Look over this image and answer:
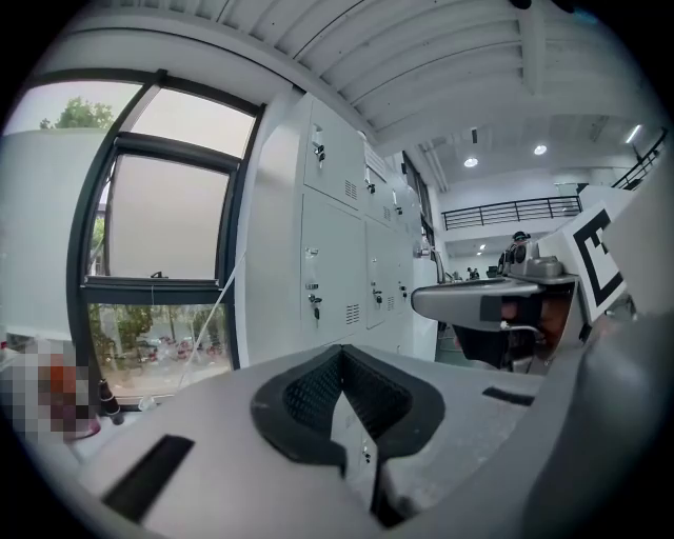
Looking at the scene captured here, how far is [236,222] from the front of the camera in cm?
83.9

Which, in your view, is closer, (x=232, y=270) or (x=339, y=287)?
(x=339, y=287)

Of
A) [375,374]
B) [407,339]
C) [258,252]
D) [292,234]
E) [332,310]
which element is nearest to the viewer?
[375,374]

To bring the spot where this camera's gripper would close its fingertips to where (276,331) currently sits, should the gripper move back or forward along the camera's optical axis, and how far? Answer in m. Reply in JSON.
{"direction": "forward", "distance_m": 0.300}

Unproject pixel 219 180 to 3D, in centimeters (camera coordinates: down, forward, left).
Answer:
(-58.4, 84.0, 79.7)

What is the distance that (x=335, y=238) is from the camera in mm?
481

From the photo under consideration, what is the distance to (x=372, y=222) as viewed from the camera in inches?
25.72

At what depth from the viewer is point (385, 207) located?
765 millimetres

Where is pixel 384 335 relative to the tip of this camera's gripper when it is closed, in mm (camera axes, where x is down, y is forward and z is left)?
(257, 570, -202)

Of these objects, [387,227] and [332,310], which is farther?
[387,227]

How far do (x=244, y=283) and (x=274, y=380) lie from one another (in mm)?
705

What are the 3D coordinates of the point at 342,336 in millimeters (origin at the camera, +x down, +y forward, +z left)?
(218, 480, -13)

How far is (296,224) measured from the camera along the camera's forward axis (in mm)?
384

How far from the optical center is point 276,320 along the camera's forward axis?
0.411m

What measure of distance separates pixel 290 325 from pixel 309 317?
5.4cm

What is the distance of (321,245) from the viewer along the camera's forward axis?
44.0 centimetres

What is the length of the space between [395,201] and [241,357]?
1292mm

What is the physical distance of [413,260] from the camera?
40.92 inches

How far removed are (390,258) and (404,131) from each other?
5.495ft

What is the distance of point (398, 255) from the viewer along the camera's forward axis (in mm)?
837

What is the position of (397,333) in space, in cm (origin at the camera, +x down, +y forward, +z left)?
(35.1, 78.6, -31.3)

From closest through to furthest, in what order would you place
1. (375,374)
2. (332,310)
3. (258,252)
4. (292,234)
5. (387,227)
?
(375,374) → (292,234) → (332,310) → (258,252) → (387,227)

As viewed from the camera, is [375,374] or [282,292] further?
[282,292]

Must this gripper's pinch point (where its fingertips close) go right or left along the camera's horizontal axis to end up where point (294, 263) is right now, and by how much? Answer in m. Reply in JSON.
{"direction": "left", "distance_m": 0.115}

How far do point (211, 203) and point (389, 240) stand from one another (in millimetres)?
1104

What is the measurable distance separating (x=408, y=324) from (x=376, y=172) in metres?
0.890

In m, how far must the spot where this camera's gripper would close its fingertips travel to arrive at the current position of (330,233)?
0.392
